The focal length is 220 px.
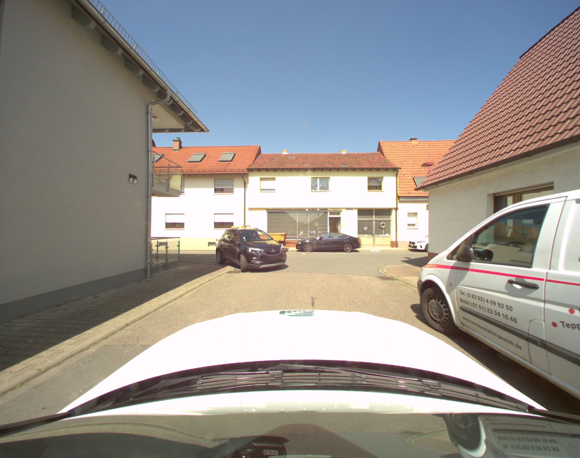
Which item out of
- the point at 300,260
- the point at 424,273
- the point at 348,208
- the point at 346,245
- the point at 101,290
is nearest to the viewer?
the point at 424,273

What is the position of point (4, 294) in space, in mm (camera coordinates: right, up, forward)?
(-4693, -1068, 3515)

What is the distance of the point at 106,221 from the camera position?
5353mm

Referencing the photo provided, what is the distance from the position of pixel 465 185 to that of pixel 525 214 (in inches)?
222

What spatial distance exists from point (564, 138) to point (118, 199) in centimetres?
954

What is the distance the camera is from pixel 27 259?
3.82 meters

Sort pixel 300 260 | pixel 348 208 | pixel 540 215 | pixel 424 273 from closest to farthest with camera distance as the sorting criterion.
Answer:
pixel 540 215
pixel 424 273
pixel 300 260
pixel 348 208

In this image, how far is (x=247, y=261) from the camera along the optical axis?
26.3 feet

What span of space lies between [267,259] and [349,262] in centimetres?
434

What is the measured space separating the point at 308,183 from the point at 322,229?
5.77 m

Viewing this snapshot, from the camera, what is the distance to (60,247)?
4.33 m

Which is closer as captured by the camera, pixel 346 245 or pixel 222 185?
pixel 346 245

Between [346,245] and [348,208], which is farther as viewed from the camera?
[348,208]

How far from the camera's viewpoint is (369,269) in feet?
28.2

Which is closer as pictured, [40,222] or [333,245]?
[40,222]

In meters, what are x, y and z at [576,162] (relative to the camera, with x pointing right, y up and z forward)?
(5.15, 1.18, 3.95)

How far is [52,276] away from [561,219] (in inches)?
290

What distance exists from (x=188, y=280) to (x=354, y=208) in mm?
14544

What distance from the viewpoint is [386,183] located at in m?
17.9

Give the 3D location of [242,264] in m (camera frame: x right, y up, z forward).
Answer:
(-2.01, -1.40, 8.46)

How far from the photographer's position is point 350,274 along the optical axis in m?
7.55

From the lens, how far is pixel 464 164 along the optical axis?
6.76 m

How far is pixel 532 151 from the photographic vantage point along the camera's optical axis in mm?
4318
